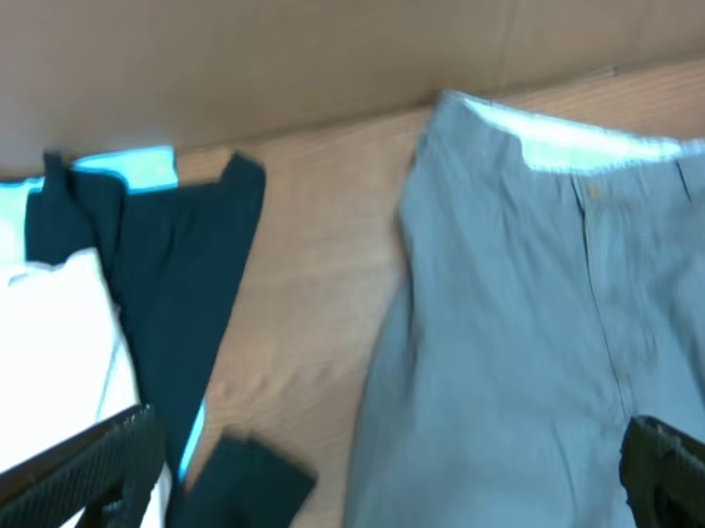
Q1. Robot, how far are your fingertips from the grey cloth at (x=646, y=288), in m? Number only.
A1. 0.432

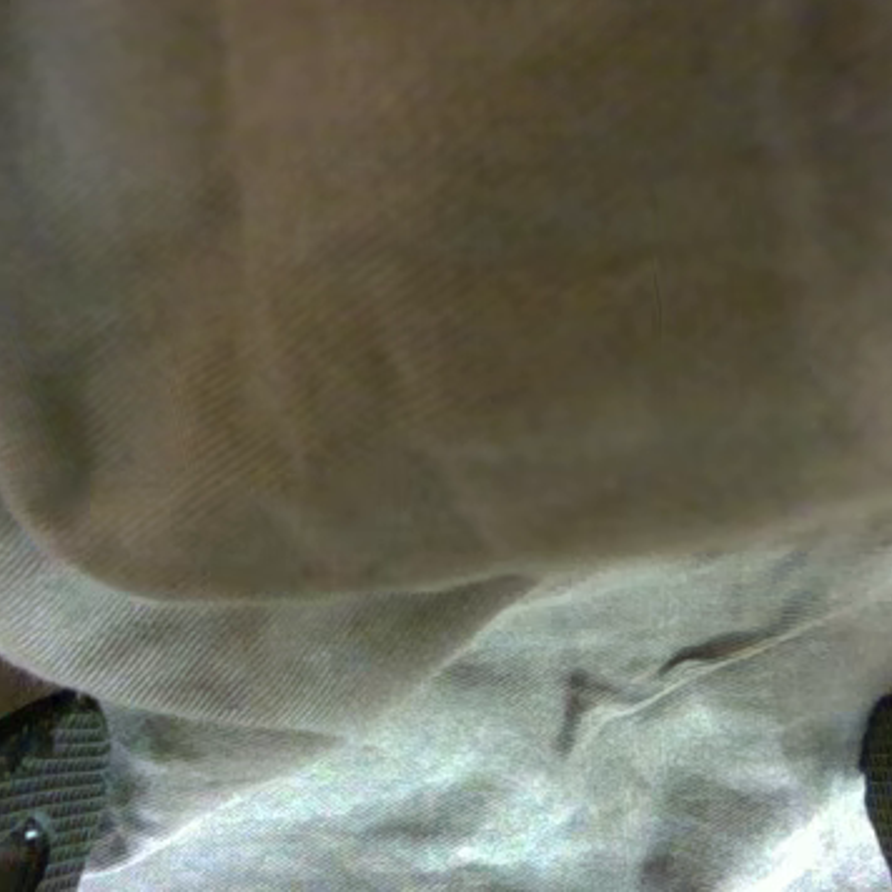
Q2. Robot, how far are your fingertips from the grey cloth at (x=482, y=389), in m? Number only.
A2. 0.046

